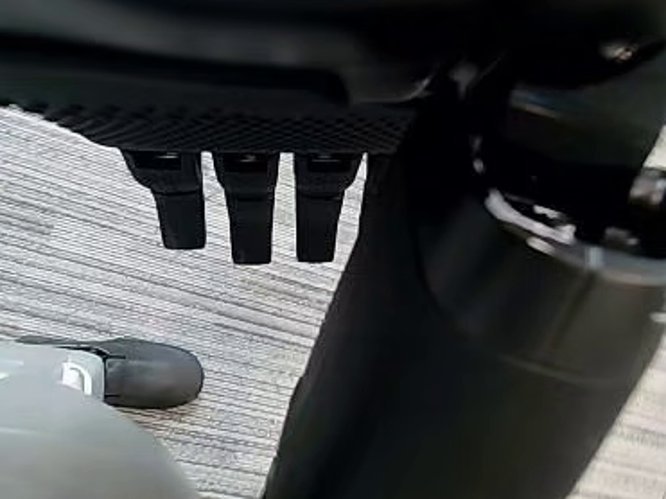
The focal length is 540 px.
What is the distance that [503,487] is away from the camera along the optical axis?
0.206 ft

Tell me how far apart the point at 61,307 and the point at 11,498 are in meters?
0.476

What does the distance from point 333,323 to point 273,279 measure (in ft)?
1.762

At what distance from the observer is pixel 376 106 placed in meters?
0.066

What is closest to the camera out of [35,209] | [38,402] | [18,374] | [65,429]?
[65,429]

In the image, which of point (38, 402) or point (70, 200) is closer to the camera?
point (38, 402)

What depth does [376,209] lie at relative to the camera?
6.5cm

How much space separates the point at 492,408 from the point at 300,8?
45 mm

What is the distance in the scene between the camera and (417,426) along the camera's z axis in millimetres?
61

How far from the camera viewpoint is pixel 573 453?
0.206 feet

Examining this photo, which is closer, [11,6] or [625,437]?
[11,6]

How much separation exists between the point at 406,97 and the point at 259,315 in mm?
546

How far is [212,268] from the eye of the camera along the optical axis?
57.9 centimetres

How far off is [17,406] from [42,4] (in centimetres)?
17.6

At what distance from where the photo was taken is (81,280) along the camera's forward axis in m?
0.533

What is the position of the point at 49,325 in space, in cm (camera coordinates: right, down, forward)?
(-28.1, 7.6, 51.8)

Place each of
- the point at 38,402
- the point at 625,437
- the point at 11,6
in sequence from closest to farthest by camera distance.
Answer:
the point at 11,6, the point at 38,402, the point at 625,437

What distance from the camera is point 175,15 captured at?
0.173 feet

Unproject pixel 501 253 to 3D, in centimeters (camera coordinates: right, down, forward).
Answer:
(1.6, 0.0, 5.3)

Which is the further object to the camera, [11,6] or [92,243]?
[92,243]

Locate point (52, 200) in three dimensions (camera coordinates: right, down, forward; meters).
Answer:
(-0.283, -0.050, 0.530)

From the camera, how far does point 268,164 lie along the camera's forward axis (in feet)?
0.477
